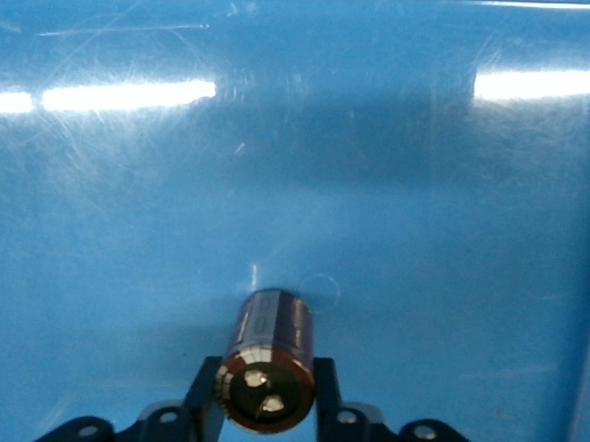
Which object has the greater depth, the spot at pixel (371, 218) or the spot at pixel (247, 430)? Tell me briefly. The spot at pixel (371, 218) is more distant.
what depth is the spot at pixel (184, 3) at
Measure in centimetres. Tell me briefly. Somewhere near 15 cm.
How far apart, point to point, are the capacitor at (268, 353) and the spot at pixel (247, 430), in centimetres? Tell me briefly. Somewhere around 3 cm.
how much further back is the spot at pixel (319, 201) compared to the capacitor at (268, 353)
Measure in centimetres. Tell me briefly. Estimated 4 cm.
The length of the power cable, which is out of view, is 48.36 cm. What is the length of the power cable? 48.36 cm
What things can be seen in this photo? A capacitor, black gripper fingers and a blue surface
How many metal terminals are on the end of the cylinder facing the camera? Two
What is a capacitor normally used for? Storing electrical charge in a circuit
